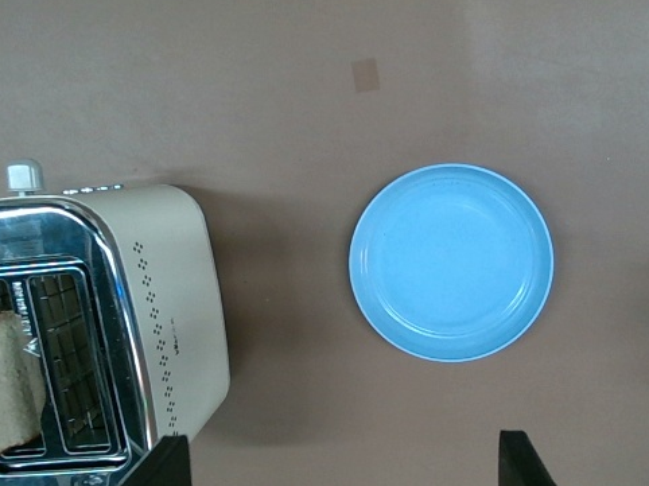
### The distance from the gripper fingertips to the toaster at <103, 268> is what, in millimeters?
I'd put it at 280 millimeters.

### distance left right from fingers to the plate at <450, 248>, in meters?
Approximately 0.079 meters right.

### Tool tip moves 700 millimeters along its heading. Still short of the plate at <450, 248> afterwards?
No.

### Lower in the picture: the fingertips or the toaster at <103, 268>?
In the picture, the fingertips appear lower than the toaster at <103, 268>.

